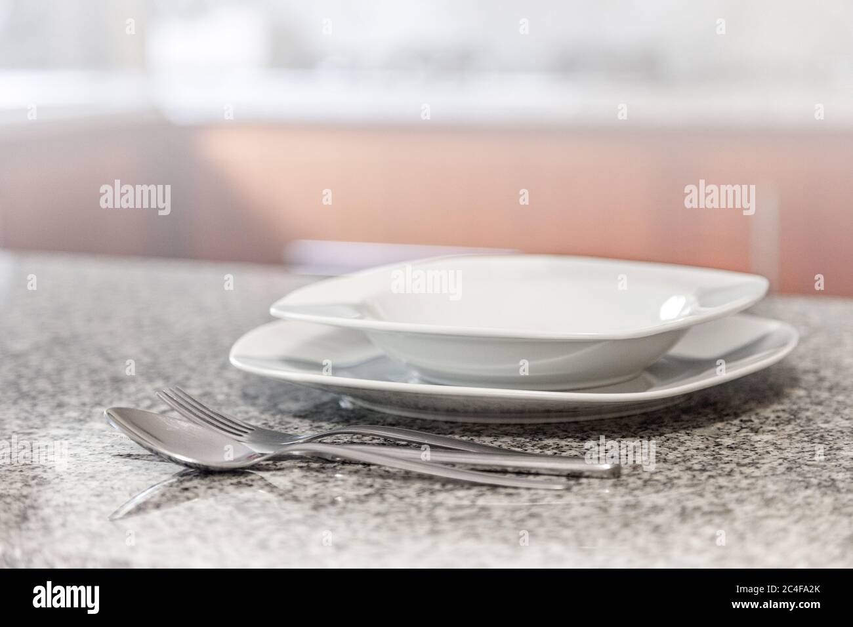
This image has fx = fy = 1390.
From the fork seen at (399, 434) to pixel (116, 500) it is 5 inches.
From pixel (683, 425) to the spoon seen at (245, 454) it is 8 inches.
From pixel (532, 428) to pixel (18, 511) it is 9 inches.
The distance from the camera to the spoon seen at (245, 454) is 23 inches.
